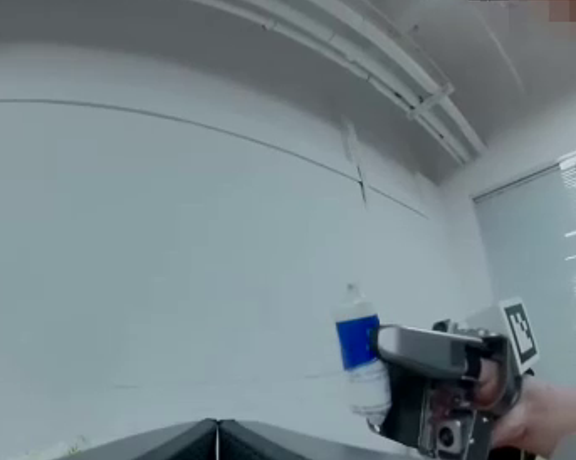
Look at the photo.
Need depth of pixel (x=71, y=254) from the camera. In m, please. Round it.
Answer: Roughly 0.61 m.
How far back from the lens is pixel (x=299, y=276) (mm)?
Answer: Its depth is about 1109 mm.
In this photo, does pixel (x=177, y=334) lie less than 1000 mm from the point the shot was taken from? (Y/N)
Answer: Y
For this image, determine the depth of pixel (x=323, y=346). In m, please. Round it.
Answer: 1.05 m from the camera.
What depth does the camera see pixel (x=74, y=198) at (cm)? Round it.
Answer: Roughly 68 cm from the viewpoint.
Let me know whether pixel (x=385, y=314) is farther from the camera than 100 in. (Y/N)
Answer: N
